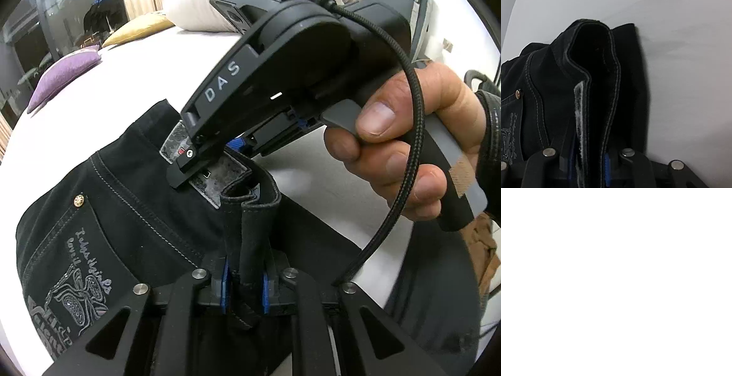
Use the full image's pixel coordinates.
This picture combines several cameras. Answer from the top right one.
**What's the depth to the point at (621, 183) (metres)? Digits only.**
0.074

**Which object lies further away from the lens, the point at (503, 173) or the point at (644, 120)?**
point at (644, 120)

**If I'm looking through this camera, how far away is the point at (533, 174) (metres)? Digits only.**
0.061

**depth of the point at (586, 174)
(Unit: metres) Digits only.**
0.096

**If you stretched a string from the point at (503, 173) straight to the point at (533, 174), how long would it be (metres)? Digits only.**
0.015

